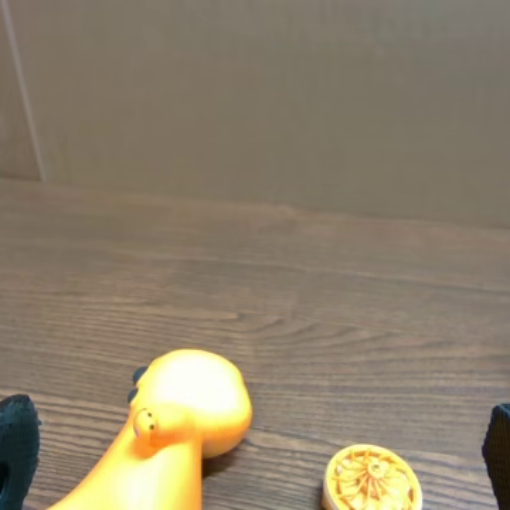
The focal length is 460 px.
Operator: Tell me whether the orange toy at column 186, row 425 is left or right of the end effector.
Robot: left
Operator: What forward distance along the tool axis separates the fingertips from the yellow disc?
Robot: about 10.0cm
Operator: Tell me how much farther the gripper must advance to line up with the orange toy at column 186, row 425.
Robot: about 9.4cm
Operator: For a straight-on approach to the yellow disc, what lateral and vertical repositioning does the gripper need first?
Robot: 5.6cm right and 14.4cm down
Operator: Gripper frame: the orange toy at column 186, row 425's up/down offset from the tool axis?
Robot: 10.1cm down
